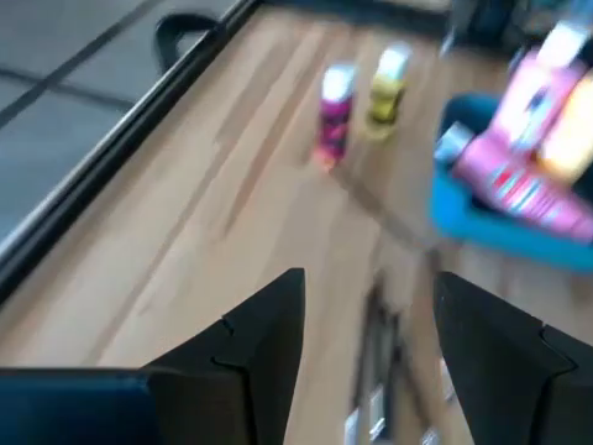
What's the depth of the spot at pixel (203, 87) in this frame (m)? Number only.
0.524

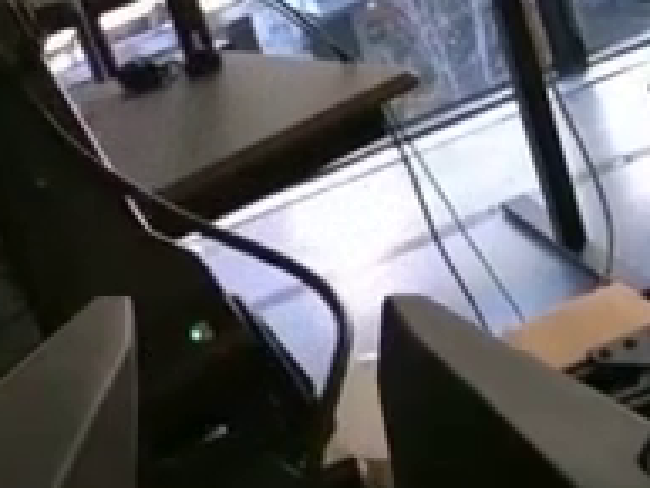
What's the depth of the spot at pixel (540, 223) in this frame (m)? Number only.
3.021

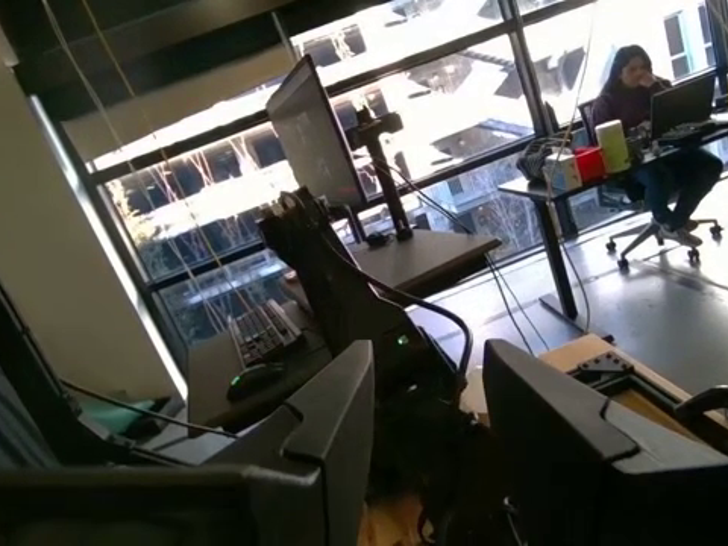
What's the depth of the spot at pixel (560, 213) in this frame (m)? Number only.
3.583

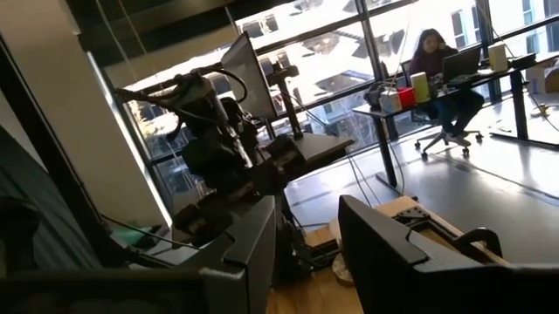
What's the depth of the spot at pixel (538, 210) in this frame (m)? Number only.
1.803

